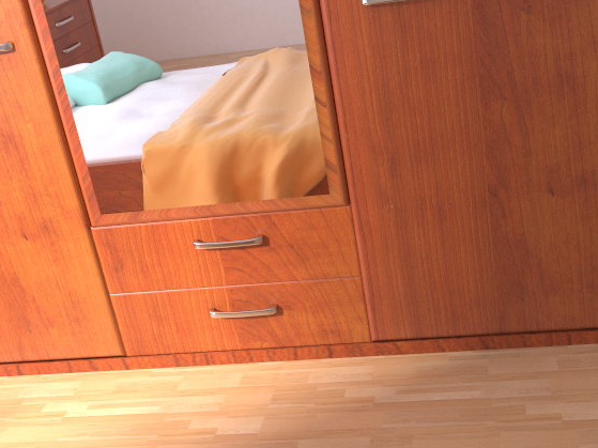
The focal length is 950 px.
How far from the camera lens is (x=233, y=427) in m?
2.27

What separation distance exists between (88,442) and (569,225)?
1.28m

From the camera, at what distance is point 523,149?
2185 millimetres

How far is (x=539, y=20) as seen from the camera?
207 centimetres

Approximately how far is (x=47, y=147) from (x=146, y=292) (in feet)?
1.47

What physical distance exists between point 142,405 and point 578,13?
4.64 feet

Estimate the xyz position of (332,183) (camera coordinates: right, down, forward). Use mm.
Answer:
(81, -97, 2304)

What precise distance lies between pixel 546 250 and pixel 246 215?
742 mm

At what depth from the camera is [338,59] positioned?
218 cm

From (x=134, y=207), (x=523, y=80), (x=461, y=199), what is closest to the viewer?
(x=523, y=80)

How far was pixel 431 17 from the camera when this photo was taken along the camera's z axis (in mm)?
2109

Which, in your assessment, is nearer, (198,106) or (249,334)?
(198,106)

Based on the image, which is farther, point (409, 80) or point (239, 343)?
point (239, 343)

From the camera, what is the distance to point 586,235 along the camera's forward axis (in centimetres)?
224

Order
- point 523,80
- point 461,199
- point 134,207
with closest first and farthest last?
1. point 523,80
2. point 461,199
3. point 134,207

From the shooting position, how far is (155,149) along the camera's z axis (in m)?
2.35

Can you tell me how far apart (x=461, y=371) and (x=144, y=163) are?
0.94 metres

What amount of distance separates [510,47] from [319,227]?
63 centimetres

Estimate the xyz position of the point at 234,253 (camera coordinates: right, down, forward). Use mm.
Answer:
(-163, 77, 2436)

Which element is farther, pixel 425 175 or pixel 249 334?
pixel 249 334

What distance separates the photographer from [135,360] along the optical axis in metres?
2.61

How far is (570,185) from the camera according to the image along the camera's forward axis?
2198mm

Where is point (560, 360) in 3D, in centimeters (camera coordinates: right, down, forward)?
(64, 34, 230)
